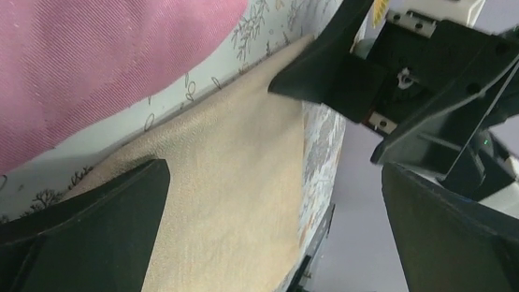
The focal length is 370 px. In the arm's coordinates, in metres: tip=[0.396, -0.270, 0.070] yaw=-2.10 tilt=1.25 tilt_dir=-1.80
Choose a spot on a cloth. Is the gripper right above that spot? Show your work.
Cloth: at (226, 247)
Where the gripper would land: (177, 146)
Gap right in the picture ≈ 0.031 m
Gap up in the picture ≈ -0.107 m
Picture right, in the arm's axes = (cos(yaw), sin(yaw)) = (cos(-2.10), sin(-2.10)) = (-0.505, -0.863)
Picture up, in the arm's axes = (-sin(yaw), cos(yaw)) = (0.863, -0.505)
Move = gap right * picture right + gap up * picture up = 0.031 * (-0.505, -0.863) + (-0.107) * (0.863, -0.505) = (-0.108, 0.027) m
Target = tip + move = (0.396, -0.270) + (-0.108, 0.027) = (0.288, -0.243) m
Length of the move = sqrt((-0.108)^2 + 0.027^2) = 0.111 m
Lined up (within 0.02 m)? 0.111 >= 0.02, so no
